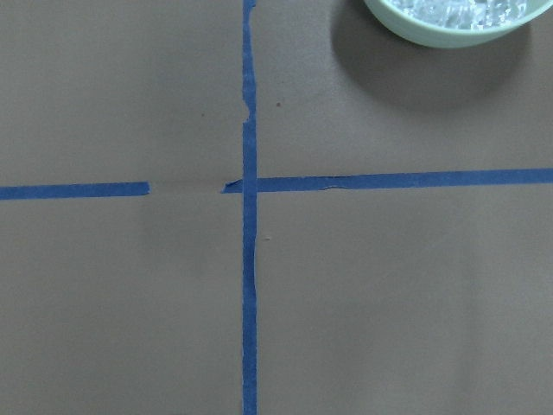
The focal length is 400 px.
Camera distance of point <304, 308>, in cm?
27.1 centimetres
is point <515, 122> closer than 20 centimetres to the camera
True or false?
False
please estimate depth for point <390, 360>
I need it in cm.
26.4 centimetres
